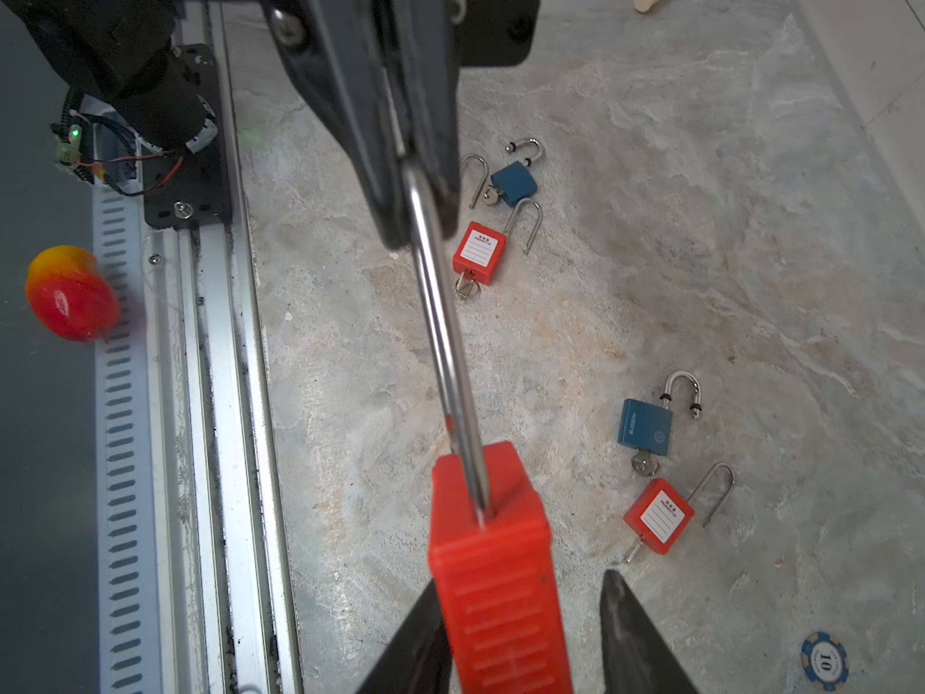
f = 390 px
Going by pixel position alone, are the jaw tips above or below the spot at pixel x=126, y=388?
Below.
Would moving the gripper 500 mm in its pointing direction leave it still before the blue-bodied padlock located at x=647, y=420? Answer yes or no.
No.
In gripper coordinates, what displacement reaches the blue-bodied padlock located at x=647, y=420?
Right by 0.12 m, then down by 0.11 m, then forward by 0.23 m.
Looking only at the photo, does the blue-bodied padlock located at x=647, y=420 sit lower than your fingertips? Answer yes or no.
No.
